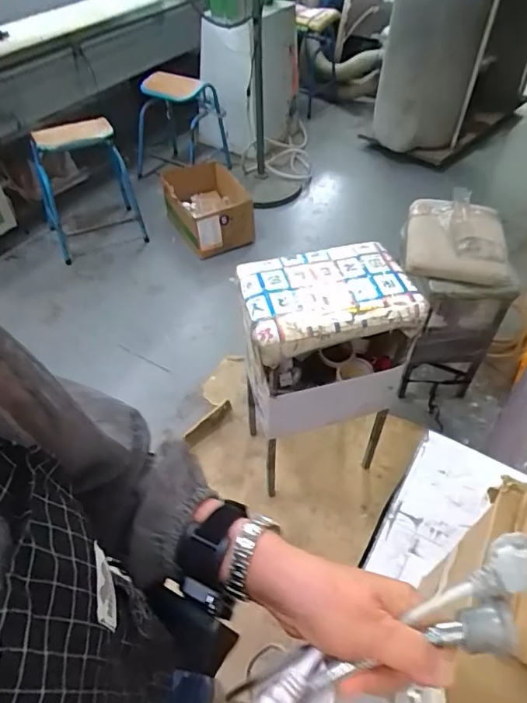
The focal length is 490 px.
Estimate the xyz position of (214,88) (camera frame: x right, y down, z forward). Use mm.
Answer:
(-264, -1409, 2619)

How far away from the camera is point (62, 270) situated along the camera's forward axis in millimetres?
2345

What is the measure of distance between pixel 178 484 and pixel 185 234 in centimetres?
212.9

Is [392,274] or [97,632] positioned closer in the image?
[97,632]

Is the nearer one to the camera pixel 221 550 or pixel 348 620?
pixel 348 620

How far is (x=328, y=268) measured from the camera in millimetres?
1085

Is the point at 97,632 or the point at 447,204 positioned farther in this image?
the point at 447,204

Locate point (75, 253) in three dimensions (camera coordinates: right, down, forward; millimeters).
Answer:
(-905, -469, 2350)

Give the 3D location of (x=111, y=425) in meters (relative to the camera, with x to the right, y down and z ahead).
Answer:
(-0.114, 0.056, 0.368)

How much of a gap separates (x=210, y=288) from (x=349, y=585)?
194.6 centimetres

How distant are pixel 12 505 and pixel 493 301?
1393 mm

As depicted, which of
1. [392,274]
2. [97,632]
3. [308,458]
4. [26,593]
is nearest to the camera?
[26,593]

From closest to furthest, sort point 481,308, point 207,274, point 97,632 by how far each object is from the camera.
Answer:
point 97,632, point 481,308, point 207,274

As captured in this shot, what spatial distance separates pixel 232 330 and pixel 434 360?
83.3 centimetres

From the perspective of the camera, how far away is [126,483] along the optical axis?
1.181 ft

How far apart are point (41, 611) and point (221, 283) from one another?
77.53 inches

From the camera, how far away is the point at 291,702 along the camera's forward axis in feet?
0.923

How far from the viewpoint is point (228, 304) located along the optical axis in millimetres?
2118

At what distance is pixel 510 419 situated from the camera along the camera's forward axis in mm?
1652

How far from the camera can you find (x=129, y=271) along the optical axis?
7.698ft

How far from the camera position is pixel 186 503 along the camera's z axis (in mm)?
357

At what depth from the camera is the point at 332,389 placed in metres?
1.133

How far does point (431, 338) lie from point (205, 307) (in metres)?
1.013
